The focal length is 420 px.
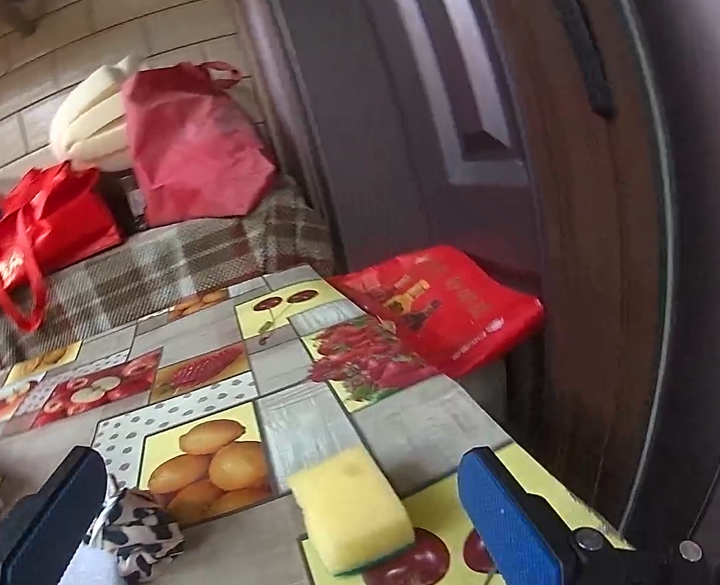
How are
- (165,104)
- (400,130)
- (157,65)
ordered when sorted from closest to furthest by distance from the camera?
1. (165,104)
2. (400,130)
3. (157,65)

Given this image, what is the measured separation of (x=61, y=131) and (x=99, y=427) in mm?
696

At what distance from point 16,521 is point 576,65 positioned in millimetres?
344

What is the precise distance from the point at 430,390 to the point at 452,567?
13.6cm

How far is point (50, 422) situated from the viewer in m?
0.348

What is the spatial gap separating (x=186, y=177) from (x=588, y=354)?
2.163 feet

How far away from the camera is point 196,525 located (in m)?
0.202

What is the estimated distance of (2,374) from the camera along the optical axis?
53.1 cm

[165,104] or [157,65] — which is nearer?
[165,104]

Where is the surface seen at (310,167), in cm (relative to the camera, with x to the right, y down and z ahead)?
(-9.0, -24.3, 79.0)

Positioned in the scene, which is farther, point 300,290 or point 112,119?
point 112,119

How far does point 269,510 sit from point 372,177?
66.2 cm

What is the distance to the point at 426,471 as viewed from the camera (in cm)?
21.4

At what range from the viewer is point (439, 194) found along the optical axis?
2.449 feet

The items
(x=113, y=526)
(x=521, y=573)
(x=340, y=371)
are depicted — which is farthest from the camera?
(x=340, y=371)

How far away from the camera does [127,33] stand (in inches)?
33.89

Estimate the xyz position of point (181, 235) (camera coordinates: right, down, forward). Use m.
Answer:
(-0.314, -0.106, 0.702)

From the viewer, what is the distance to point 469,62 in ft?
1.720

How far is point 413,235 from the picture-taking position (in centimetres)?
82.3

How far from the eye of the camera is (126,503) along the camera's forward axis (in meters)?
0.163

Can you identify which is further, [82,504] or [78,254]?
[78,254]

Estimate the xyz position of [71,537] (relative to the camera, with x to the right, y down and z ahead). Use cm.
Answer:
(-6.4, 5.6, 6.7)

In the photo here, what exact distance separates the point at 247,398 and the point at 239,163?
0.478 m
